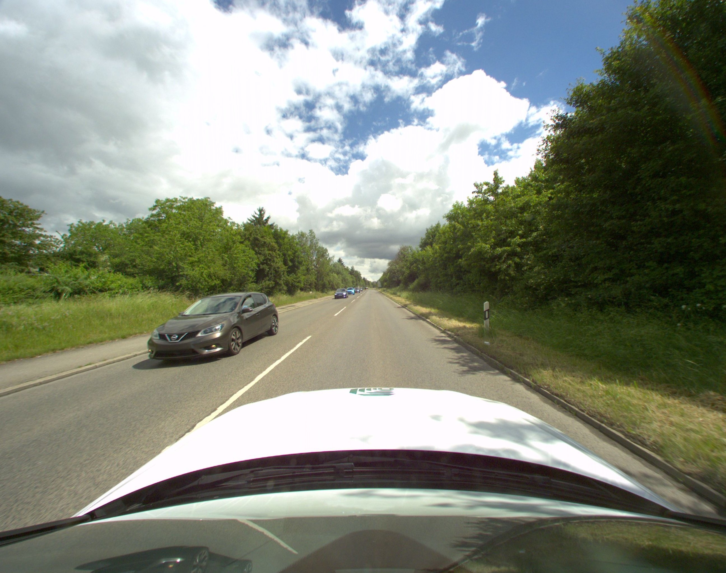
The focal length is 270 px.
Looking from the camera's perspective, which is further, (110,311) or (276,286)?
(276,286)

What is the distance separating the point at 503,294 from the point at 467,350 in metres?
8.88

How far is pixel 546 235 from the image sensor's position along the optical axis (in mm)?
11349

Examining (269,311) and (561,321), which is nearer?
(561,321)

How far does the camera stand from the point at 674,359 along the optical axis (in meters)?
4.14

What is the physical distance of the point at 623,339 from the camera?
5.68m

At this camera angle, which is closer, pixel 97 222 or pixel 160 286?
pixel 160 286

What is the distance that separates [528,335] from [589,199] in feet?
13.2

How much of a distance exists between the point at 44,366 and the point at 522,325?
12376 mm

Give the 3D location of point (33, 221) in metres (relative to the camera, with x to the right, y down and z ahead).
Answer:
(-21.38, -3.98, 17.34)

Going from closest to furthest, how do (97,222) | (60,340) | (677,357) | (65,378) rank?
(677,357), (65,378), (60,340), (97,222)

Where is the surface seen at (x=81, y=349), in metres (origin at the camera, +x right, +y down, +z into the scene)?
(-8.16, 1.82, 7.73)

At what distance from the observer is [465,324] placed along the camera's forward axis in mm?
9787

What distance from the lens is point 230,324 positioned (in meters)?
6.83

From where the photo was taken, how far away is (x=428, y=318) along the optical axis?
11.7 meters

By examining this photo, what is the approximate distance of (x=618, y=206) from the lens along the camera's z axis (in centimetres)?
713

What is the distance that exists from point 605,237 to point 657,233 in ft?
4.05

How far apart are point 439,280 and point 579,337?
19402 mm

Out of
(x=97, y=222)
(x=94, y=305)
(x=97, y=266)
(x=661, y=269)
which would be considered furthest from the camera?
(x=97, y=222)

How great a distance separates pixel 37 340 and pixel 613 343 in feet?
50.5

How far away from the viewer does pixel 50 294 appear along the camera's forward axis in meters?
13.0

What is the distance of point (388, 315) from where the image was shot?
14.3m

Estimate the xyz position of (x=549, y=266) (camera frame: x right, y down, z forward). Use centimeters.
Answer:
(717, -71, 1074)
